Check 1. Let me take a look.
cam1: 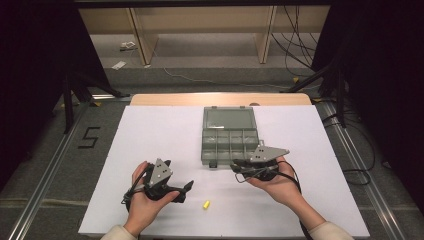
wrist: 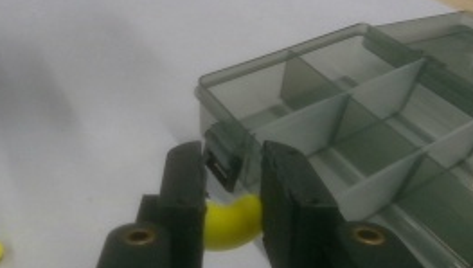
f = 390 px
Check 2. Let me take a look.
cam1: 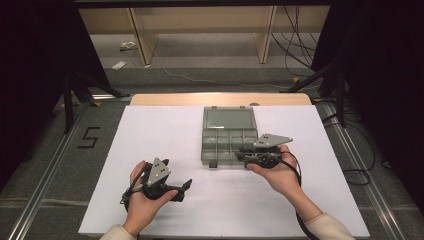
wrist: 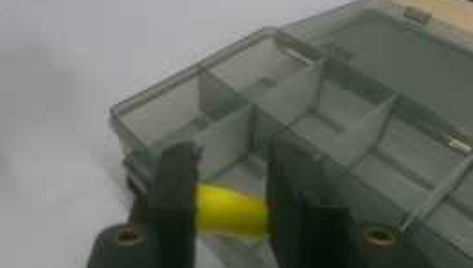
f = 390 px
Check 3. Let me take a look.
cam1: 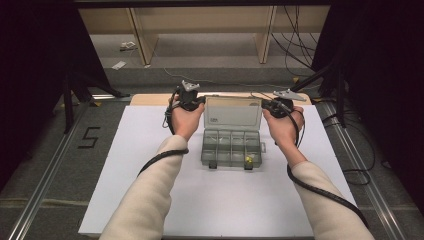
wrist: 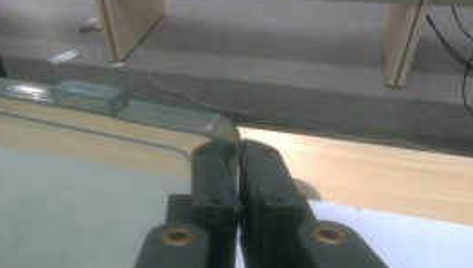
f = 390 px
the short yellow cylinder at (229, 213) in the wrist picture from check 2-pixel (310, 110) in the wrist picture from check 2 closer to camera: short yellow cylinder at (229, 213) in the wrist picture from check 2
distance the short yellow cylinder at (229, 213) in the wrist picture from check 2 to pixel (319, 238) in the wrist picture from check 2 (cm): 2.4
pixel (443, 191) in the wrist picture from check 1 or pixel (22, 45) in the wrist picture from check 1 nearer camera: pixel (443, 191) in the wrist picture from check 1
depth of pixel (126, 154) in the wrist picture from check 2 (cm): 20.3
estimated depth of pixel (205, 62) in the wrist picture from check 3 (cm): 181.3
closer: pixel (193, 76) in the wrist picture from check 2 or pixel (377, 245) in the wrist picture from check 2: pixel (377, 245) in the wrist picture from check 2
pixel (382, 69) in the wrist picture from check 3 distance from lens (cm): 175.7
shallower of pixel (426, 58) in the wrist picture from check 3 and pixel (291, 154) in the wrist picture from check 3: pixel (291, 154) in the wrist picture from check 3
